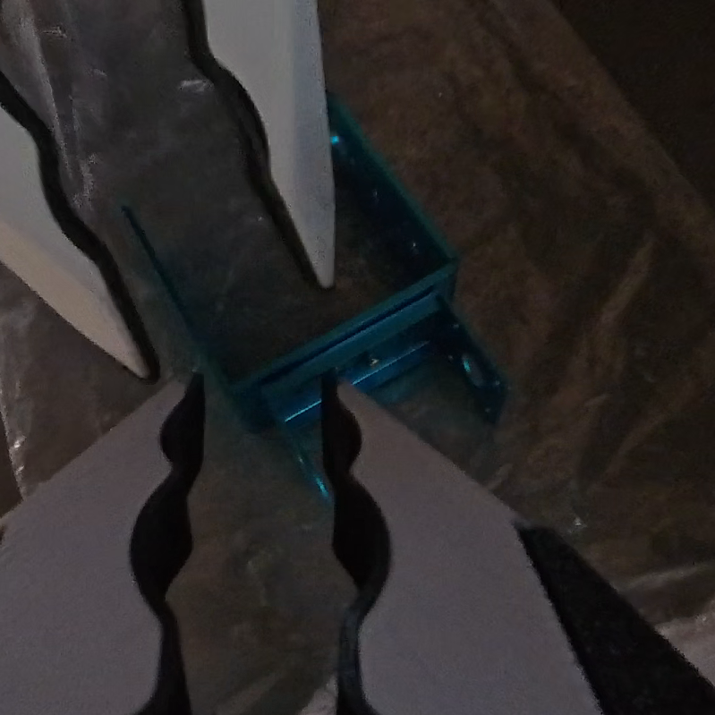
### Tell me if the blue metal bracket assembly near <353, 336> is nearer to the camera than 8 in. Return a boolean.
True

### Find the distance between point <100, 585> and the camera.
3.1 in.

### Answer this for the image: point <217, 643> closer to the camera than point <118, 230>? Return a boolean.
True

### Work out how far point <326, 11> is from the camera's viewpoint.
8.8 in.

